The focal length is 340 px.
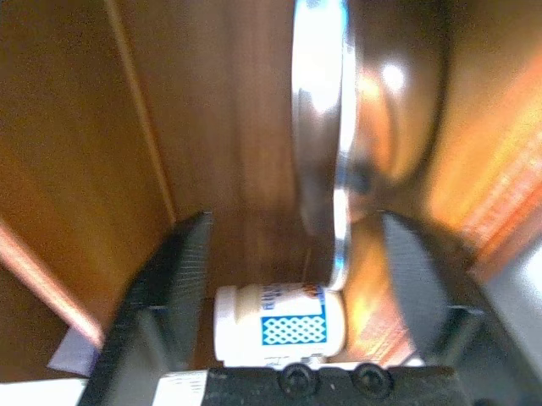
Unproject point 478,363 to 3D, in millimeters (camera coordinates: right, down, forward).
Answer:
(45, 35, 71)

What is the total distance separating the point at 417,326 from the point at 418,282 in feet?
0.04

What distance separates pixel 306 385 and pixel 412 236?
1.96 inches

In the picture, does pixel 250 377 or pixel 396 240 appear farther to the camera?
pixel 396 240

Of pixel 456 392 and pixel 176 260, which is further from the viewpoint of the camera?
pixel 176 260

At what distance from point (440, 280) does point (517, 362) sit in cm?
2.1

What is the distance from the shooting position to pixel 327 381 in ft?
0.21

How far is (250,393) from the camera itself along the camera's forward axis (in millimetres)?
61

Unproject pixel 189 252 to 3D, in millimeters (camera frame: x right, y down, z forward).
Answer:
(-21, 14, 90)

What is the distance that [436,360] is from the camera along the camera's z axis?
77 millimetres

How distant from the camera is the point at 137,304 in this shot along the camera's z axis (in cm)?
7.1

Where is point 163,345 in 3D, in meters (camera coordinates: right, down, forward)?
(-0.024, 0.033, 0.076)

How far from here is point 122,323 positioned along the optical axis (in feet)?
0.22

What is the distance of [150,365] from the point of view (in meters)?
0.07

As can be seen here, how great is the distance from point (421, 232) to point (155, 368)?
7.6 centimetres

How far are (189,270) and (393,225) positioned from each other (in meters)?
0.06

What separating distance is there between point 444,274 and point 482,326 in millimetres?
14

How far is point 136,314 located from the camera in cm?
6.9

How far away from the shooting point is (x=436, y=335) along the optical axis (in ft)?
0.26

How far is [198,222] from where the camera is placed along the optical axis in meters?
0.10
